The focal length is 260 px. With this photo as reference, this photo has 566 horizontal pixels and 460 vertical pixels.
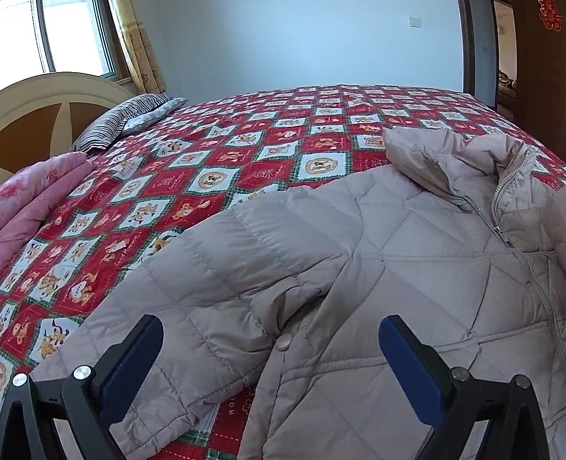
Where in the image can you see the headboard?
(34, 118)

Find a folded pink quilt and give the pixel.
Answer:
(13, 212)

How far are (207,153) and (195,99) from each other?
193.3 centimetres

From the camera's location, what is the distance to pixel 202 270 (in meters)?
0.21

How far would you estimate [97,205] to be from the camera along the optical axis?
468 mm

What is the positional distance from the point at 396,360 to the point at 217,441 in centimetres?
13.9

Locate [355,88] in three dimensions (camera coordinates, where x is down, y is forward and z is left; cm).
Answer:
(-63.9, 102.8, -33.2)

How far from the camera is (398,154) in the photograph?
0.939 feet

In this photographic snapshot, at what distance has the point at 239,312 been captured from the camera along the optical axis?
19.3 cm

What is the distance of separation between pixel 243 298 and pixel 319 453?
131 millimetres

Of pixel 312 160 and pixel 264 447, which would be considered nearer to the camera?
pixel 264 447

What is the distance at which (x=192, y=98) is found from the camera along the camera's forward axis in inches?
81.15

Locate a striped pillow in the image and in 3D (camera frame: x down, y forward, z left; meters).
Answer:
[126, 118], at (-0.550, 1.018, 0.742)

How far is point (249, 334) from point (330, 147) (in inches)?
14.96

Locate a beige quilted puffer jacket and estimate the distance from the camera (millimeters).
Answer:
[394,246], 217 millimeters

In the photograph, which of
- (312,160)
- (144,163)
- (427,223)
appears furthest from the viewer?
(144,163)

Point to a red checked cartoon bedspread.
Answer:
[224, 152]

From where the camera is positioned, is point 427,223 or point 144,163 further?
point 144,163

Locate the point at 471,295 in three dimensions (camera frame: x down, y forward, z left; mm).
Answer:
(49, 165, -151)

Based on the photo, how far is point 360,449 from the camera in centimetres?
9.7

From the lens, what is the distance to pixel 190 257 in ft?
0.72

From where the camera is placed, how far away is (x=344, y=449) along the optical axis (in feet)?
0.33
